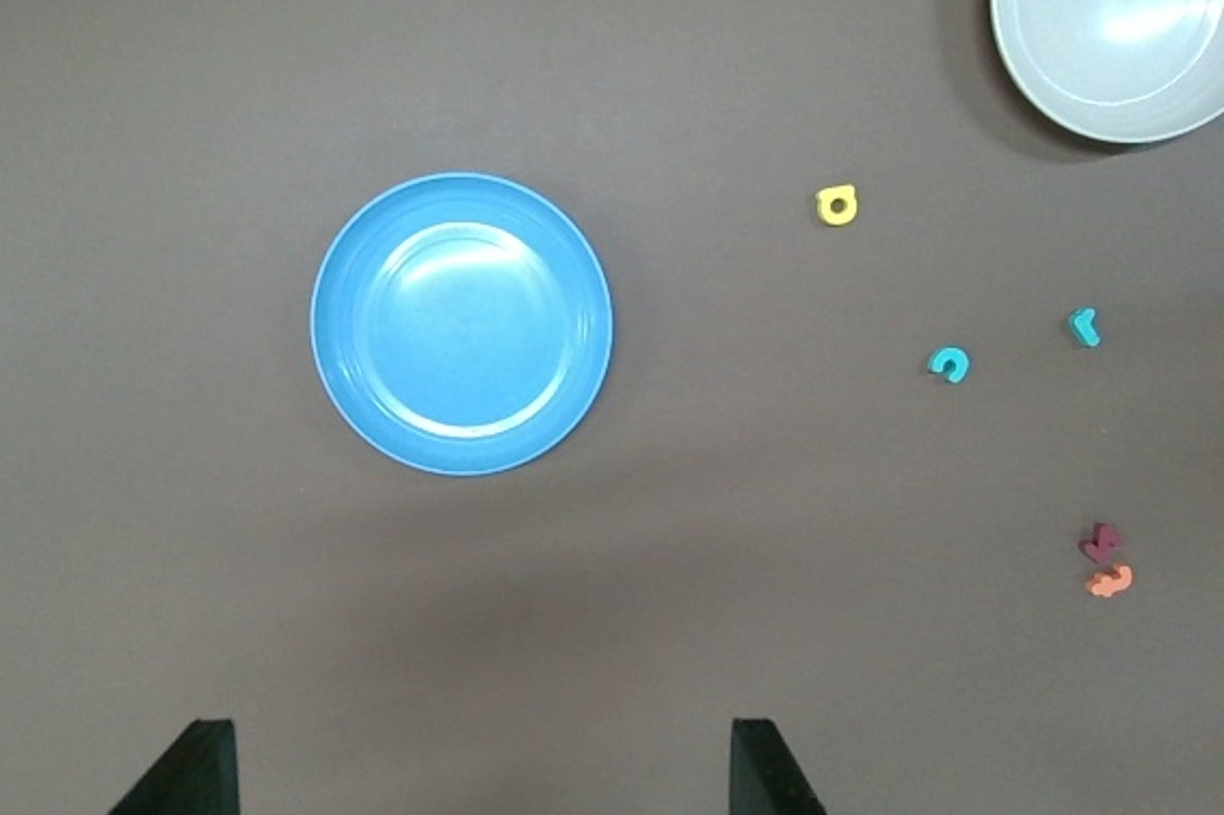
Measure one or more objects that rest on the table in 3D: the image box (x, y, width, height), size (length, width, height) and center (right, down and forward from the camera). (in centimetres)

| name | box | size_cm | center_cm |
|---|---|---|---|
| blue plate | [311, 173, 301, 303] | [19.5, 19.0, 1.9] | [-9.9, -5.4, 55.6] |

